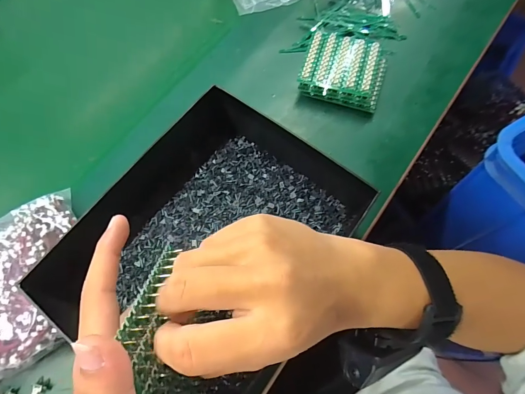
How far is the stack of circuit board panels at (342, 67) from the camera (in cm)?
40.8
